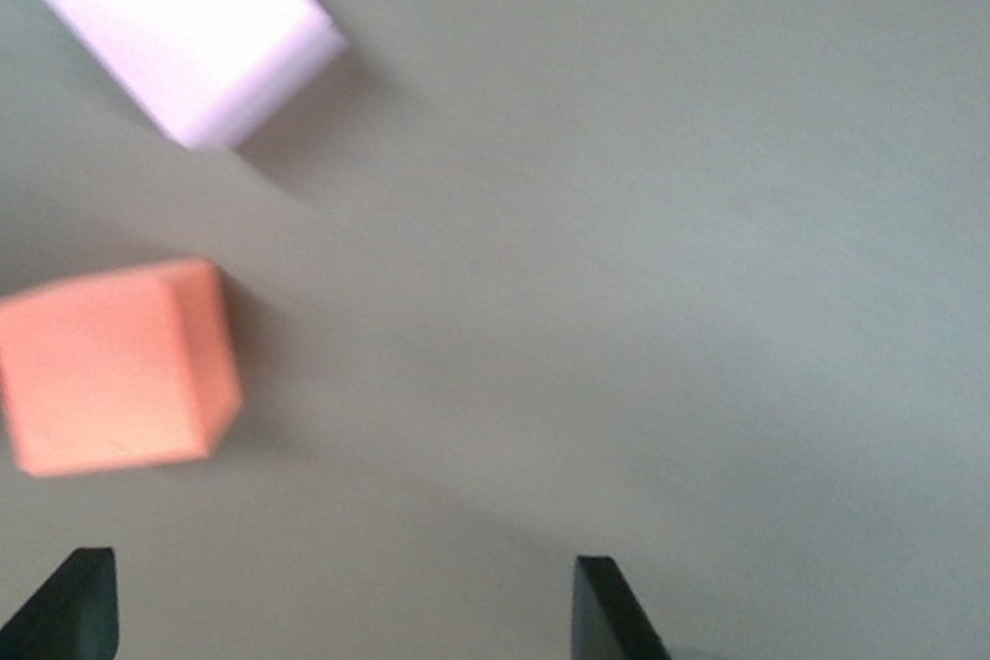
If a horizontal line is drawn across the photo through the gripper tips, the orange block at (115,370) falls above it.
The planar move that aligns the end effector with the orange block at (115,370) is 8.2 cm left and 3.1 cm up.
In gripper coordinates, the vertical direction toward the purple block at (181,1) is up.
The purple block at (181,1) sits 17.5 cm from the gripper's fingertips.
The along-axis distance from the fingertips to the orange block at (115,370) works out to 9.3 cm.
